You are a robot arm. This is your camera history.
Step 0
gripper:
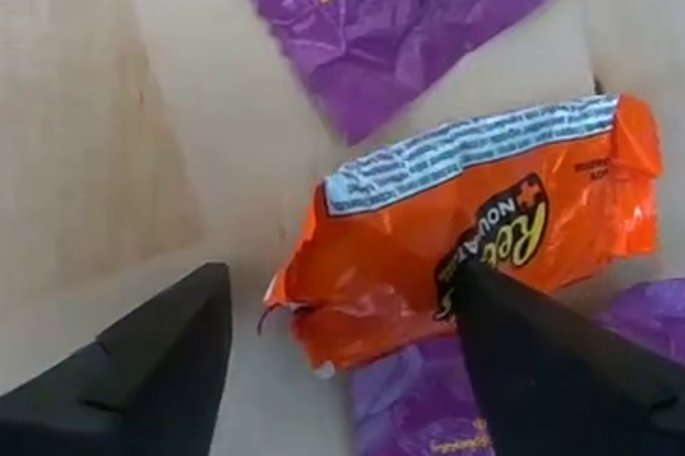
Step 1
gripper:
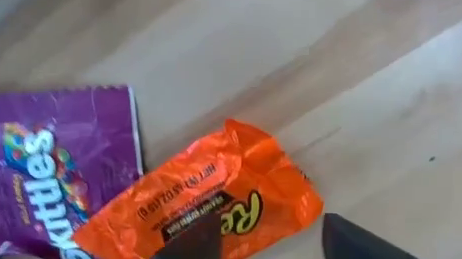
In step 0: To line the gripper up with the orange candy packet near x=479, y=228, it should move 0.02 m right and 0.01 m up.
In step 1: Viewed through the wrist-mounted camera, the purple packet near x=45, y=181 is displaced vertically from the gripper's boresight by 0.01 m up.
